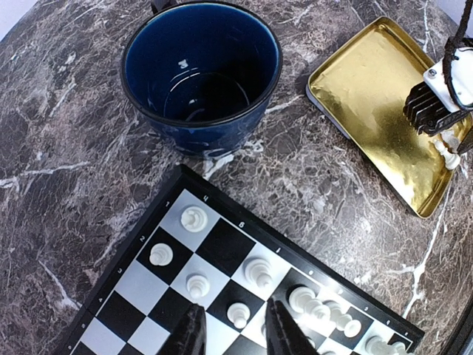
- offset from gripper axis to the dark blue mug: left by 2.5 cm, up by 9.5 cm
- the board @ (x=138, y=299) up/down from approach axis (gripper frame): down by 6.3 cm
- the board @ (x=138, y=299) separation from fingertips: 10.8 cm
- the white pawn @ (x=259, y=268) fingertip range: 7.3 cm
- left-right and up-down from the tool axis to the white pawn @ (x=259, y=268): right by 1.7 cm, down by 3.4 cm
